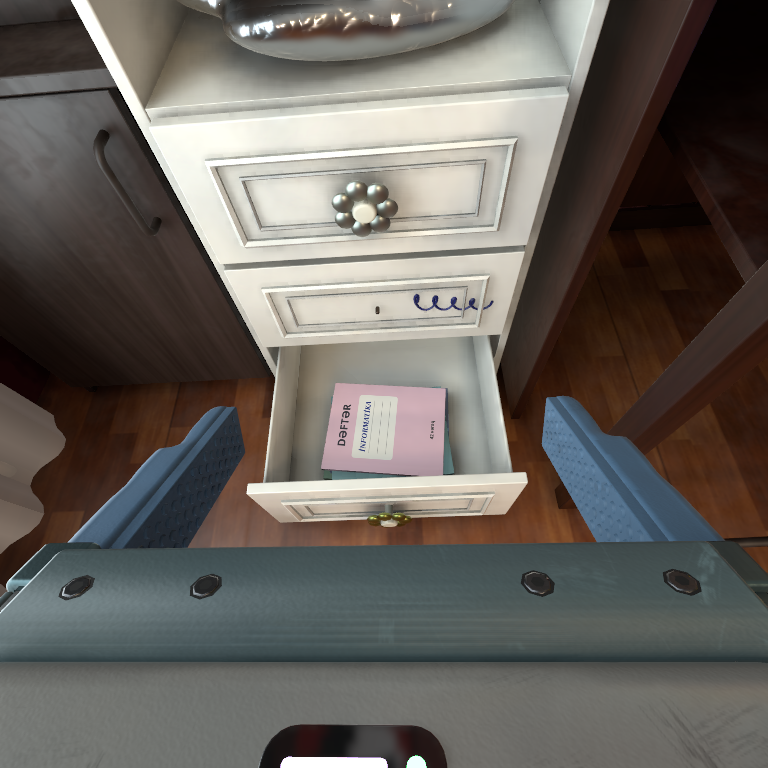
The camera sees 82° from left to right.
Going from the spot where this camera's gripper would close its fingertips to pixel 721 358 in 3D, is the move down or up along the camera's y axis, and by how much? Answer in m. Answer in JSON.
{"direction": "up", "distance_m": 0.036}

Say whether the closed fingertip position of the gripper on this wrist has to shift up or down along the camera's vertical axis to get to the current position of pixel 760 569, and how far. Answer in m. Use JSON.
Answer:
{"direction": "down", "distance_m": 0.018}

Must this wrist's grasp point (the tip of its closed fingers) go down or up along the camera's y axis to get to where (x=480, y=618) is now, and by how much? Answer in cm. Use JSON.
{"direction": "down", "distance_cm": 1.7}

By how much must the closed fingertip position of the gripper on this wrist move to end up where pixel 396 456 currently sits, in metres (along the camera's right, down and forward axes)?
(0.019, 0.107, 0.587)

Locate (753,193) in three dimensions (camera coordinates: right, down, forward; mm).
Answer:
(345, -178, 414)

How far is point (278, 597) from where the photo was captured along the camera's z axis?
0.066 meters

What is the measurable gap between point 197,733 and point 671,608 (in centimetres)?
6.2

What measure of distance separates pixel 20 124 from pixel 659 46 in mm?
593

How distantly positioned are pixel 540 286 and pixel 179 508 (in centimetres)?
62.8

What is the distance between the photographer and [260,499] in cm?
63.9

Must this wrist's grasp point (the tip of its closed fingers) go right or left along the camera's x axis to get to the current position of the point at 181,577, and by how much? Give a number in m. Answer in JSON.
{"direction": "left", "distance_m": 0.034}

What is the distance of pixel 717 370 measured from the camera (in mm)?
377

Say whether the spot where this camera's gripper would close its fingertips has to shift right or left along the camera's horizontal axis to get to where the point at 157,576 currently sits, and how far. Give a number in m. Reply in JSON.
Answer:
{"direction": "left", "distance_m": 0.038}

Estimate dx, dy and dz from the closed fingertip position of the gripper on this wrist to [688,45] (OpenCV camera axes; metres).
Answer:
(0.220, -0.262, 0.160)

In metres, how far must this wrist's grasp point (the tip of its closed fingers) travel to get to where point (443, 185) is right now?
0.389

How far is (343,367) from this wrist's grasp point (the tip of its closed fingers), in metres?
0.749

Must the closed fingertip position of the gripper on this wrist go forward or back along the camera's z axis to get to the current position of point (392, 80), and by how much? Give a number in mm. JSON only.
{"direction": "forward", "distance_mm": 251}

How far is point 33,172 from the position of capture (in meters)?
0.499

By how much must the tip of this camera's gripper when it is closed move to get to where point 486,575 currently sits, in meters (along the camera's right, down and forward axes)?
(0.013, 0.014, -0.095)

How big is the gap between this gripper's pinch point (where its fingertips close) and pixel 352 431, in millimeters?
621
